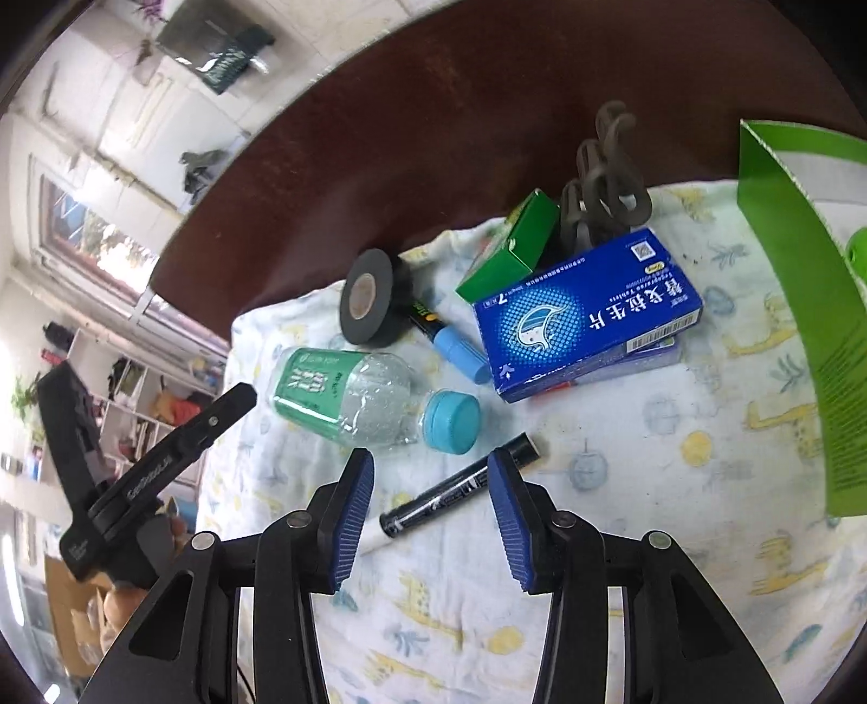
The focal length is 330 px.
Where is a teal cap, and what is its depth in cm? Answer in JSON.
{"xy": [453, 416], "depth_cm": 14.7}
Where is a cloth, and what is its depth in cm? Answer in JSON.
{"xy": [705, 448], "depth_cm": 11.2}
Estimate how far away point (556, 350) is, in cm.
13.7
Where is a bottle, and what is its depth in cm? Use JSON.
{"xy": [356, 399], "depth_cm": 16.9}
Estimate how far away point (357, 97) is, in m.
0.134
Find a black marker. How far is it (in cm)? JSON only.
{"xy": [377, 531], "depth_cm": 16.9}
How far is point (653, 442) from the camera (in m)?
0.128
